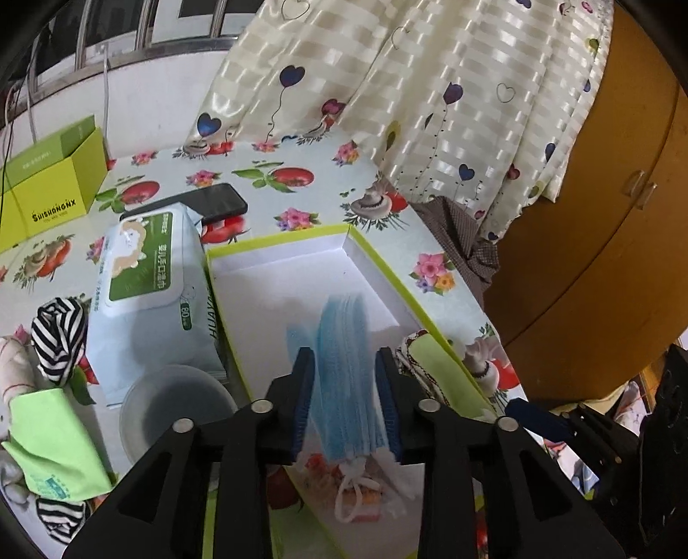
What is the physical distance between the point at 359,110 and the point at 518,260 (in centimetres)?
71.7

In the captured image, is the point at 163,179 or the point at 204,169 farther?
the point at 204,169

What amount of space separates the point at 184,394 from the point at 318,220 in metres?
0.26

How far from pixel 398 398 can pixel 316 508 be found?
100 millimetres

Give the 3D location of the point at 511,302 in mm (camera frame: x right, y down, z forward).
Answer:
(621, 50, 829)

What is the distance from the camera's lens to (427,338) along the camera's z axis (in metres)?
0.20

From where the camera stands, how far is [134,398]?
96 millimetres

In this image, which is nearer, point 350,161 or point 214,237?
point 214,237

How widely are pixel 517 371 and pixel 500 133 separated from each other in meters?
0.86

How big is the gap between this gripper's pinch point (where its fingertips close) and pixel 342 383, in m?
0.01

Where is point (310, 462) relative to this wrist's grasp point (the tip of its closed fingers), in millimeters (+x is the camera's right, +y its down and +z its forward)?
(-19, 70, 4)

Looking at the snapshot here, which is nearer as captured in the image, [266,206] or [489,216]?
[266,206]

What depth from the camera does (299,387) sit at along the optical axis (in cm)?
9.2

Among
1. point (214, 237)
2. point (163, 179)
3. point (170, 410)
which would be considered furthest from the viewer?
point (163, 179)

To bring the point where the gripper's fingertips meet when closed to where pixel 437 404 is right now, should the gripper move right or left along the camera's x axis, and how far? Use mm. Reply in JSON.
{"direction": "right", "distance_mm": 31}

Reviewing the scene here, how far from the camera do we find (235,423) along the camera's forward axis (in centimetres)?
6.8

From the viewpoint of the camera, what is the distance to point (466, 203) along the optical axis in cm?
69.5

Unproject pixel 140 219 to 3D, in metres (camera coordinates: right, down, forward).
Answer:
(-0.161, -0.055, 0.161)

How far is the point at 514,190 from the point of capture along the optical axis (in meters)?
0.64

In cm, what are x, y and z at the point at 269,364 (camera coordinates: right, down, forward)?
(-5.5, 5.7, 19.0)

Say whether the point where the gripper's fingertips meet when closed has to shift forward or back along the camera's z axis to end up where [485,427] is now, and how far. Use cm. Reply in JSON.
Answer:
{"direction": "back", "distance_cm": 6.3}

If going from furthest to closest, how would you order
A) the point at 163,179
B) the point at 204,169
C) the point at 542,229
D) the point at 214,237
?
the point at 542,229 > the point at 204,169 > the point at 163,179 > the point at 214,237

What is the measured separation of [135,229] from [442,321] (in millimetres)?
297

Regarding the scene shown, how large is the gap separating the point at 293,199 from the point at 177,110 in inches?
11.91

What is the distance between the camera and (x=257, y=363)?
7.38 inches

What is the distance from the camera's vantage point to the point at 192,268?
16.4 centimetres

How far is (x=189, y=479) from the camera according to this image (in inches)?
1.84
